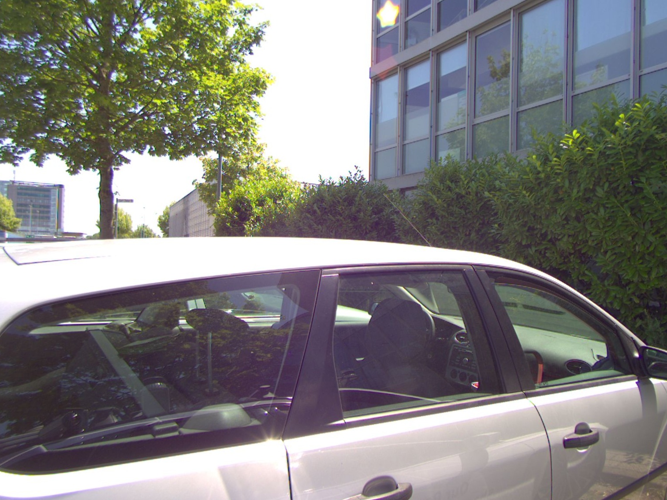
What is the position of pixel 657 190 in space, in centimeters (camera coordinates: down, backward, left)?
(-57, -456, -324)

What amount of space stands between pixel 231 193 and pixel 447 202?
765 centimetres

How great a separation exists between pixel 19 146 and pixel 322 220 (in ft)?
23.4

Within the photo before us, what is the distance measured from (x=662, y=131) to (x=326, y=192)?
18.8ft

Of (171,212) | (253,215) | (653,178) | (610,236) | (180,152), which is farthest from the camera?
(171,212)

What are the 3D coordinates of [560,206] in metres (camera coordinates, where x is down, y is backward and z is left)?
(-0.49, -5.24, -2.64)

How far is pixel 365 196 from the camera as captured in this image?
919 cm

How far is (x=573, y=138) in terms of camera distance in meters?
5.11

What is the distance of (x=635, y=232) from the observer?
4645mm

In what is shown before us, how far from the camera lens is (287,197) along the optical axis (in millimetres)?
11681

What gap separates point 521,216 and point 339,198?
3.96 metres

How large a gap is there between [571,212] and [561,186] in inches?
12.6

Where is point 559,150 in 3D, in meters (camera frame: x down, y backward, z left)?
(-1.13, -5.29, -2.66)

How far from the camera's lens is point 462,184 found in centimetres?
722

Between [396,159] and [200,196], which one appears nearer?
[396,159]

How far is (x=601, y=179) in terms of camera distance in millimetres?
4984

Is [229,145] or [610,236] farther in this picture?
[229,145]

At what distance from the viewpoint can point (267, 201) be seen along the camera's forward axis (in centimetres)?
1162

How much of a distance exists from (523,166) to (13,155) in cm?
1088

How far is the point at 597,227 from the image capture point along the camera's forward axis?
490cm

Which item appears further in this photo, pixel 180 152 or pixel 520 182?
pixel 180 152

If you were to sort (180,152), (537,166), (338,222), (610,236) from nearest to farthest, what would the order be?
(610,236) → (537,166) → (338,222) → (180,152)

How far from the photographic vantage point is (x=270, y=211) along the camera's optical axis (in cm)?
1183
